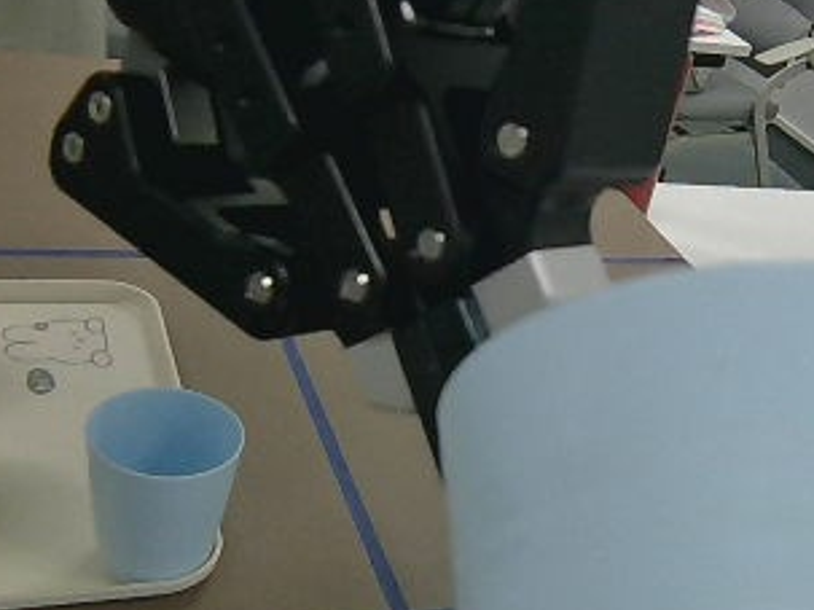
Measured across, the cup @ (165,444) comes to 6.6 cm.
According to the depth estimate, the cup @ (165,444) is 66.0 cm from the camera.
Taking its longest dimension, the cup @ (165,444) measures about 9.8 cm.
